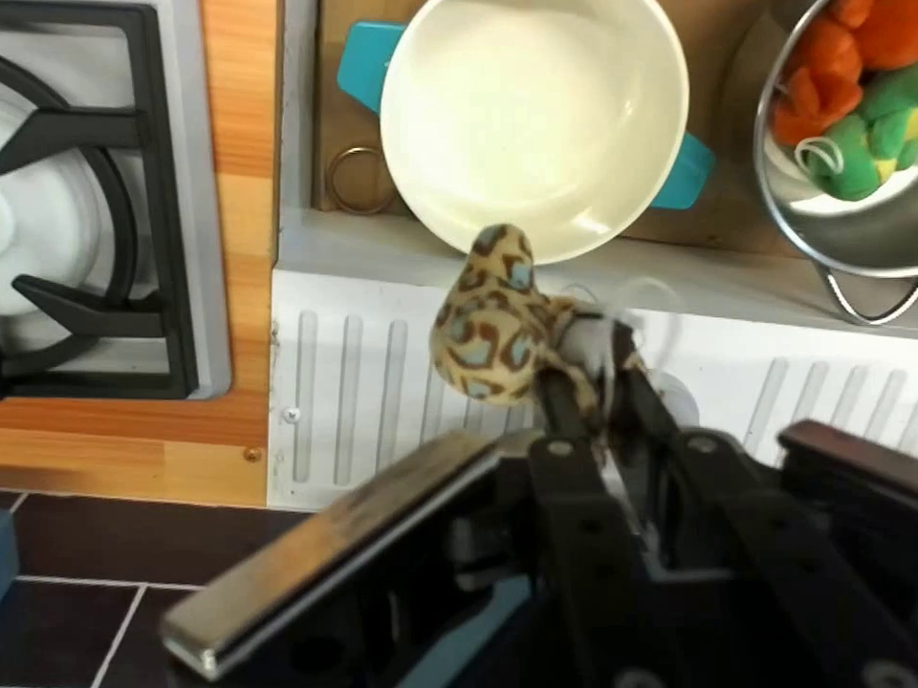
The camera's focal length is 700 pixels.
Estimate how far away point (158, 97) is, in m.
0.224
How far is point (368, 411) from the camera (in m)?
0.300
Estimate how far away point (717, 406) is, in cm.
30.2
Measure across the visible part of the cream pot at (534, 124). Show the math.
Physical span: about 12.4 cm
Edges: (380, 132), (684, 132)
Span in the image = 684 - 380 = 304 px
